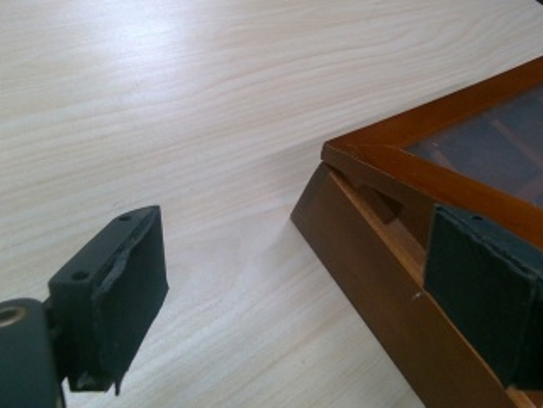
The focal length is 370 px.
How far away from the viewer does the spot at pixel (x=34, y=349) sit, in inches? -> 2.0
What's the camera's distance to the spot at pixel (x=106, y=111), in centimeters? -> 22.8
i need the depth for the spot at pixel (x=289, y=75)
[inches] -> 11.5
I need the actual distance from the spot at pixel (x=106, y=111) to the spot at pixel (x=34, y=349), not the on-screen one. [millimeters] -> 206
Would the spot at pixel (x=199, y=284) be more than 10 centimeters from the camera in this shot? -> Yes
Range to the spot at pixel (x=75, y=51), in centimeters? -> 24.8
